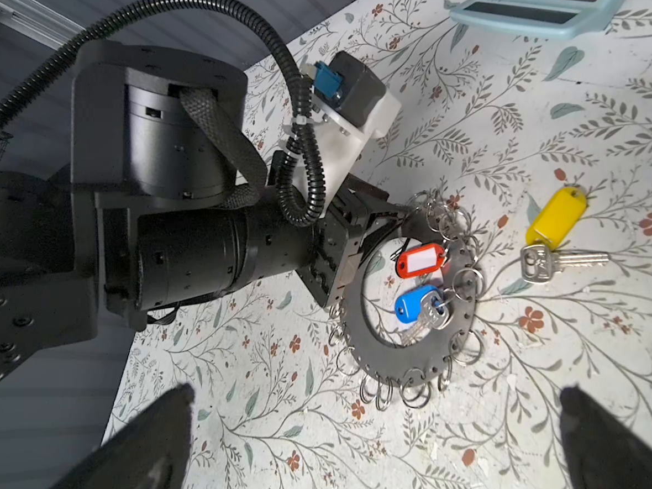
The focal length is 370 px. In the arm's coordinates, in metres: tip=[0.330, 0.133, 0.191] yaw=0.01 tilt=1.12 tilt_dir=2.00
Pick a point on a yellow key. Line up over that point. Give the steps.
Yellow key: pixel (556, 215)
Going straight down, the gripper lands at: (569, 410)
Gap right in the image ≈ 0.020 m (as if seen from straight overhead; perspective puts the point's pixel left of the landing spot)
Gap up in the image ≈ 0.110 m
Image right, in the arm's axes = (cos(yaw), sin(yaw)) = (cos(0.01), sin(0.01)) = (1.000, 0.010)
Image up, in the arm's axes = (-sin(yaw), cos(yaw)) = (-0.010, 1.000)
Move = gap right × image right + gap up × image up = 0.020 × (1.000, 0.010) + 0.110 × (-0.010, 1.000) = (0.019, 0.110) m
Target = tip + move = (0.330, 0.133) + (0.019, 0.110) = (0.349, 0.243) m
Distance to move = √(0.019² + 0.110²) = 0.112 m
Already lined up (within 0.02 m)? 0.112 ≥ 0.02, so no
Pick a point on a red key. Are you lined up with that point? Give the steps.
Red key: pixel (420, 261)
Going straight down, the gripper lands at: (569, 410)
Gap right in the image ≈ -0.083 m
Gap up in the image ≈ 0.099 m
Image right, in the arm's axes = (cos(yaw), sin(yaw)) = (cos(0.01), sin(0.01)) = (1.000, 0.010)
Image up, in the arm's axes = (-sin(yaw), cos(yaw)) = (-0.010, 1.000)
Move = gap right × image right + gap up × image up = -0.083 × (1.000, 0.010) + 0.099 × (-0.010, 1.000) = (-0.084, 0.098) m
Target = tip + move = (0.330, 0.133) + (-0.084, 0.098) = (0.246, 0.231) m
Distance to move = √((-0.084)² + 0.098²) = 0.129 m
Lined up (within 0.02 m)? 0.129 ≥ 0.02, so no
